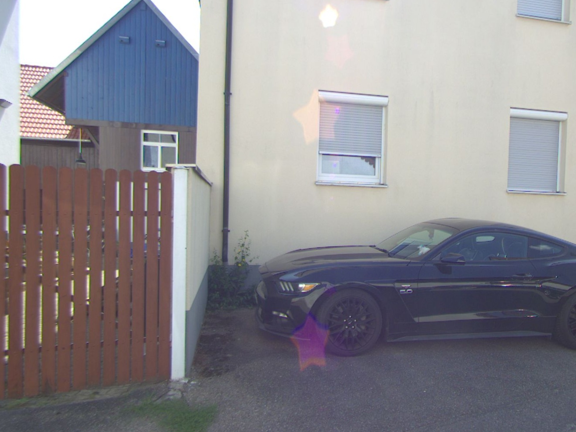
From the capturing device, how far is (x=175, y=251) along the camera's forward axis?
3.57 m

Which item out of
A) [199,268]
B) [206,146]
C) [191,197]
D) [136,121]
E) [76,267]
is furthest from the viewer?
[136,121]

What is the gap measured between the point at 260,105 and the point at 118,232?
3672 mm

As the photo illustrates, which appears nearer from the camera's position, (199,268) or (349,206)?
(199,268)

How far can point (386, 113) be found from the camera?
6.79 meters

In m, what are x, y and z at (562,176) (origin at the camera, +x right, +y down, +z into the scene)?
(4.87, -0.68, 7.22)

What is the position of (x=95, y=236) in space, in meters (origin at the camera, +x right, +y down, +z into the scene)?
(-1.43, 0.15, 3.40)

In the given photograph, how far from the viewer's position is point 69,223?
11.0ft

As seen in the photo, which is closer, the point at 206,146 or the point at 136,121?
the point at 206,146

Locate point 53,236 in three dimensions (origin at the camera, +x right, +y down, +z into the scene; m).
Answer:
(-1.69, 0.14, 3.34)

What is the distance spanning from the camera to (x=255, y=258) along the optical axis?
6.66 metres

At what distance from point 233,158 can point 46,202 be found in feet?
11.2

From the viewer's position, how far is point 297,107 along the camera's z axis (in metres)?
6.62

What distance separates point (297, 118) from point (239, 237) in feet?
6.35

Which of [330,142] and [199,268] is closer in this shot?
[199,268]

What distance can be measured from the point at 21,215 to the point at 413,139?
214 inches

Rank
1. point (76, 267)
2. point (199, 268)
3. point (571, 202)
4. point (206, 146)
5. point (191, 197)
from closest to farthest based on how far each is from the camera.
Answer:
point (76, 267)
point (191, 197)
point (199, 268)
point (206, 146)
point (571, 202)

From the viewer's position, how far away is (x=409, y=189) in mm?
6862

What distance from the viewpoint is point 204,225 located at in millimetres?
6476

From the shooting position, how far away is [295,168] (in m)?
6.65

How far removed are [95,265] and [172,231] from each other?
1.95 ft

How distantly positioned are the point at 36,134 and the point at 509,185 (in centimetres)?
1944

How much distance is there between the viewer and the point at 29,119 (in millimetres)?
19384
